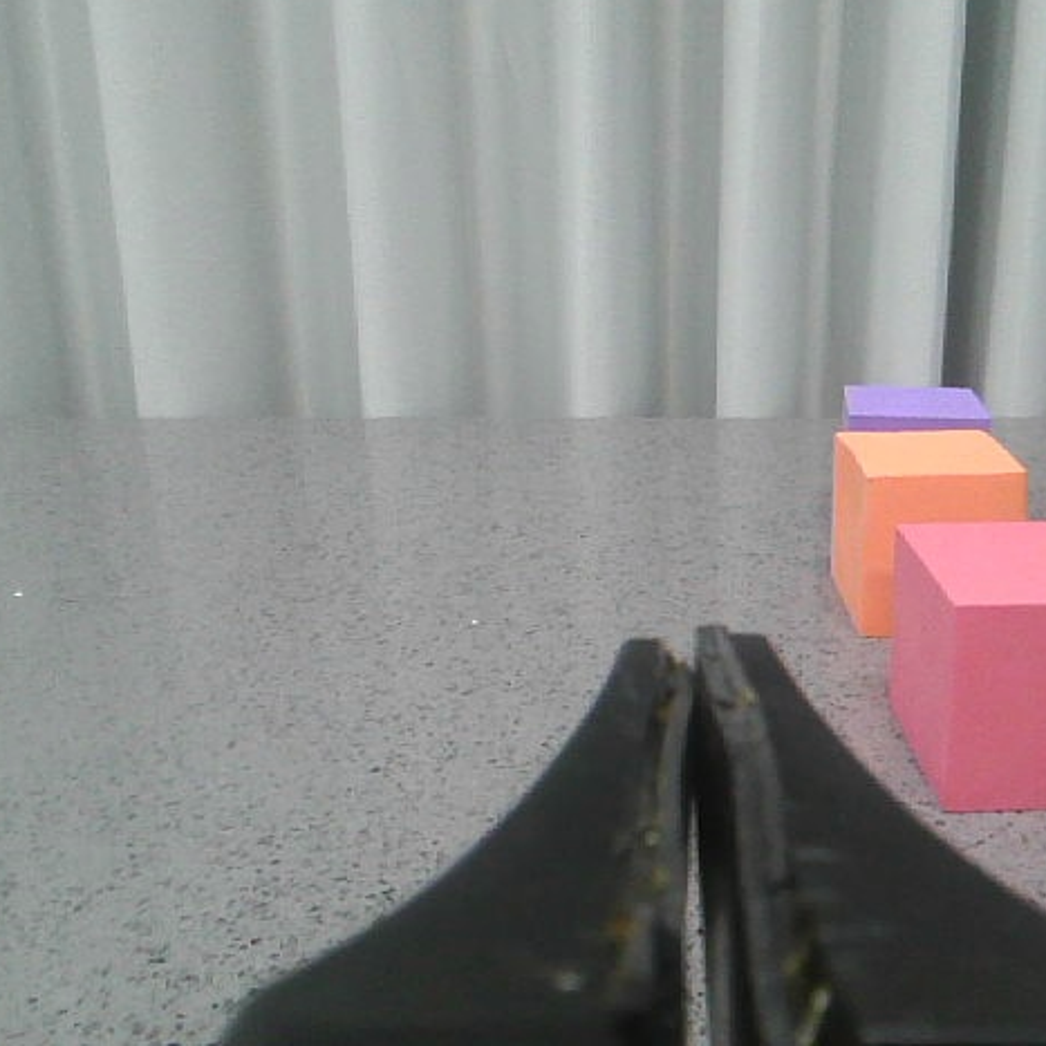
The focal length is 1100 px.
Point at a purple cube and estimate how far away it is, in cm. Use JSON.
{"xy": [870, 406], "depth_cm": 48.9}
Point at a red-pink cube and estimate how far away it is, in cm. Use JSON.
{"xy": [1038, 637], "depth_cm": 28.3}
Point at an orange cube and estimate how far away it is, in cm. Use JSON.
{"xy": [914, 475], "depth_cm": 38.5}
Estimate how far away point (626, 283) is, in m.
0.70
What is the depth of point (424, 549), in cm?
48.6
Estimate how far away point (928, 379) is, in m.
0.71
